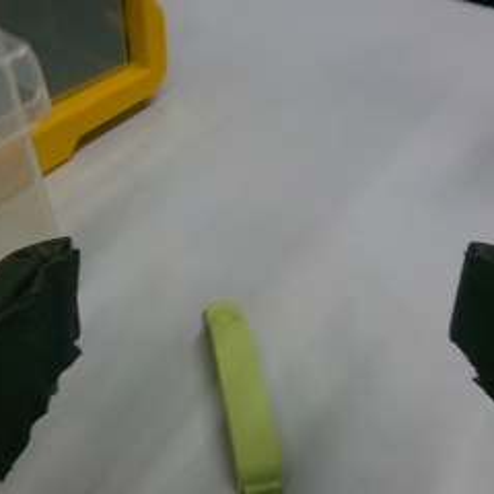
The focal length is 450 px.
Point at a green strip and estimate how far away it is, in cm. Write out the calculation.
Location: (256, 455)
Opposite edges: (223, 400), (264, 393)
Span in pixels = sqrt((264 - 223)^2 + (400 - 393)^2) = 42 px
Real span: about 1.3 cm
Depth = focal length * real span / span in pixels = 450 * 1.3 / 42 = 13.9 cm
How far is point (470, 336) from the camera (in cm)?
9.0
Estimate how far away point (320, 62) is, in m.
0.310
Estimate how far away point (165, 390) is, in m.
0.152
